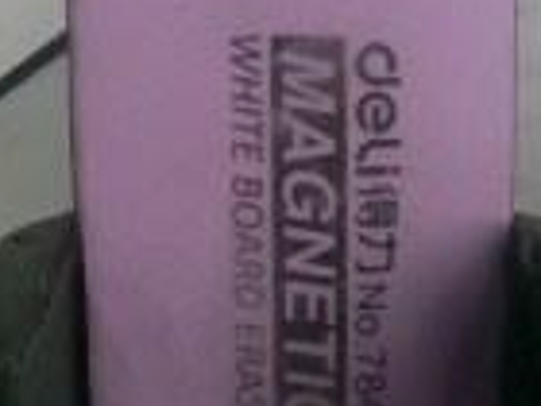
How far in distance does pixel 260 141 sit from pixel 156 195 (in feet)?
0.04

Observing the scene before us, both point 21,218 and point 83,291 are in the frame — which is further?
point 21,218

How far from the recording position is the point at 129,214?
86mm

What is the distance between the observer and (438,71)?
0.300 feet

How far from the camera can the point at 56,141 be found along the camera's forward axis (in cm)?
21.7

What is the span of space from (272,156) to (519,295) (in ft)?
0.10

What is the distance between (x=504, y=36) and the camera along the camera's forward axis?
9.3 centimetres

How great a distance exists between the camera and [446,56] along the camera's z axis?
0.300 feet

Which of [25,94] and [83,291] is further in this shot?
[25,94]

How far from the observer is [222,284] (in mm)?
88

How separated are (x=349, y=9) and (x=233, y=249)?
0.03m

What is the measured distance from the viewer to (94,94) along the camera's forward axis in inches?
3.36

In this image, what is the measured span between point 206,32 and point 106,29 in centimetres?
1.0

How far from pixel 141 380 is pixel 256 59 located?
3.6cm

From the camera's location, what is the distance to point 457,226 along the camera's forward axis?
93mm

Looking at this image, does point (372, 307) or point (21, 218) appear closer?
point (372, 307)

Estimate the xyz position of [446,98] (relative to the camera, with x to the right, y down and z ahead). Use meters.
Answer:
(0.019, -0.011, 0.092)

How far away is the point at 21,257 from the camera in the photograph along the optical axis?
0.09 meters

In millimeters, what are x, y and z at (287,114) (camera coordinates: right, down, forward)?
(2, -9, 88)

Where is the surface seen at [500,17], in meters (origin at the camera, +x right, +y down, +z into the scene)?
(0.025, -0.020, 0.093)
